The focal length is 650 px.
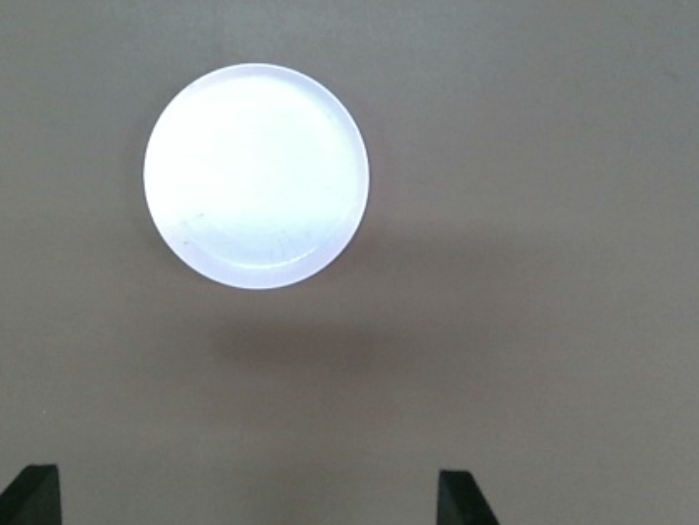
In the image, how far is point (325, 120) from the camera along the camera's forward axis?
52.9 centimetres

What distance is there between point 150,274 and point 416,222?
0.24m

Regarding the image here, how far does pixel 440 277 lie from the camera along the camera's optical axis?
572 millimetres

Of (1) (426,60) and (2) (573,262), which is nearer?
(1) (426,60)

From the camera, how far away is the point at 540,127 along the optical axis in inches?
21.54

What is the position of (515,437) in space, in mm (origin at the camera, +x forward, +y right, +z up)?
(612, 152, -162)

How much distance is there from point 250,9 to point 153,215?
185 mm

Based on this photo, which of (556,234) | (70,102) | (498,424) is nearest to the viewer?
(70,102)

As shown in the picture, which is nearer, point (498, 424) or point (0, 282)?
point (0, 282)

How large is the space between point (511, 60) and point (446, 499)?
1.508 ft

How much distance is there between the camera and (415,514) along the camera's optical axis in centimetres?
62.5

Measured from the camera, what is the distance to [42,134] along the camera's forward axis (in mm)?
521

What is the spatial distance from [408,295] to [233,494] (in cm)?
25.3

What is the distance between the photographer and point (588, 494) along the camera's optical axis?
0.63m

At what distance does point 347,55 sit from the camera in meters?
0.52

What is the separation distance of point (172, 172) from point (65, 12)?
154 mm

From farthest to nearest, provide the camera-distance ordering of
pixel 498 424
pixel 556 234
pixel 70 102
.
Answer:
pixel 498 424 → pixel 556 234 → pixel 70 102

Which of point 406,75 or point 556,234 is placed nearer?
point 406,75

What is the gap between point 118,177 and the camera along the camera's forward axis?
0.53m

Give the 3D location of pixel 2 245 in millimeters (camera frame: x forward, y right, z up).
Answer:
(541, -305, 15)

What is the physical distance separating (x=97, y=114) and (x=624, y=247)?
465 mm

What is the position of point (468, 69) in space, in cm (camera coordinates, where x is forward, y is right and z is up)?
(53.3, 9.6, 15.8)

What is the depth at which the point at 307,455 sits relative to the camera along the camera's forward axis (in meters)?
0.60
